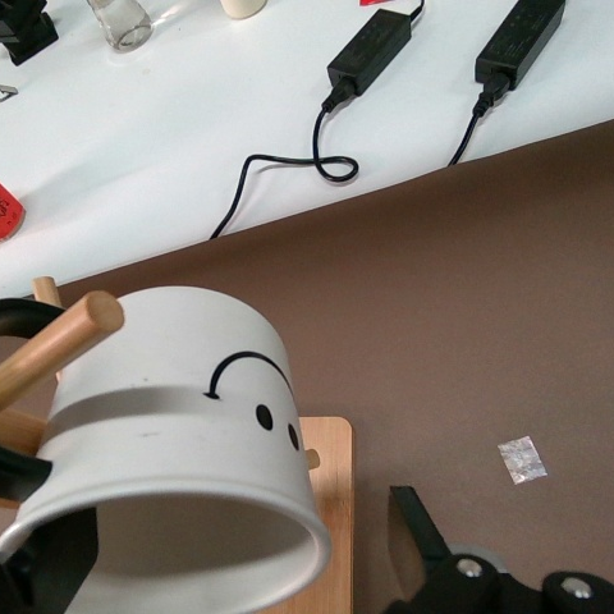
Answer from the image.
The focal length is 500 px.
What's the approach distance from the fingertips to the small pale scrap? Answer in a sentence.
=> I'd say 19.6 centimetres.
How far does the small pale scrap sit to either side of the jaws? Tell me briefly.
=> About 19.1 centimetres to the right, I think.
